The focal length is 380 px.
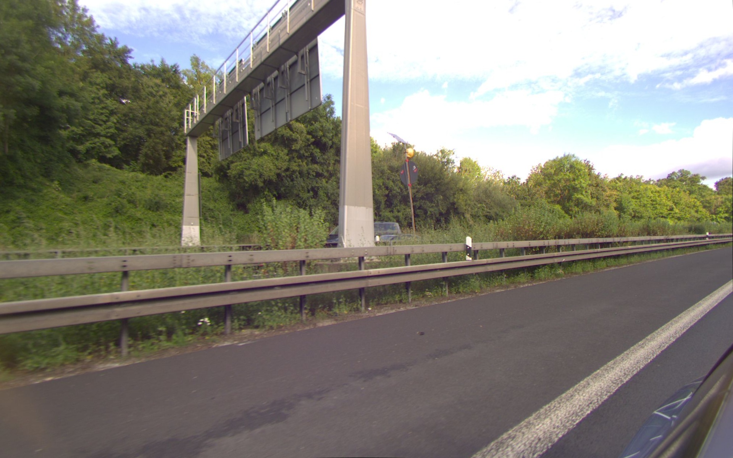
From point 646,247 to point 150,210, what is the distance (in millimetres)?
28005

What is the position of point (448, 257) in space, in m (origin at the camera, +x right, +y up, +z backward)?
(2.15, -0.77, -9.36)

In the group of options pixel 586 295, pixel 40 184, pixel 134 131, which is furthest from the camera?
pixel 134 131

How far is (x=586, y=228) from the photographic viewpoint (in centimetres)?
1696

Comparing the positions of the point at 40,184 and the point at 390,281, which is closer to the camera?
the point at 390,281

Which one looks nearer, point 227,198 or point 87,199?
point 87,199

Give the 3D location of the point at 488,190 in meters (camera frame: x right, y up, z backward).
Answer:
(17.22, 4.45, -51.33)

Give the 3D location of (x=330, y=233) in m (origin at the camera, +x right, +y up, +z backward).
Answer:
(-0.66, -0.16, -7.93)

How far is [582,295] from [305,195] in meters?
23.1

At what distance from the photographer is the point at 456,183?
38683mm

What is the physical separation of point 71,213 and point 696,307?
88.7 ft

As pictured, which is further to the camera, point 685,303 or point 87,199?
point 87,199

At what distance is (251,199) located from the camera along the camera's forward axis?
27783 millimetres

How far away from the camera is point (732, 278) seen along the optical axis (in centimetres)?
1119

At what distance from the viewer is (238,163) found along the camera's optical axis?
87.6 ft

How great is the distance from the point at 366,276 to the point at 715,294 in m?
8.14

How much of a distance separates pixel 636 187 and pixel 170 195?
84250mm

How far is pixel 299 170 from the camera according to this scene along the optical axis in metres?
28.8

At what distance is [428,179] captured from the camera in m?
37.5

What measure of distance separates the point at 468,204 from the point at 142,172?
31.5m

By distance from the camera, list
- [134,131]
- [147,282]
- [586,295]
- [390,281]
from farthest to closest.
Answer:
[134,131], [586,295], [390,281], [147,282]

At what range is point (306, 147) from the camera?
2883 centimetres

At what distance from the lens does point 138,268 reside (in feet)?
15.7
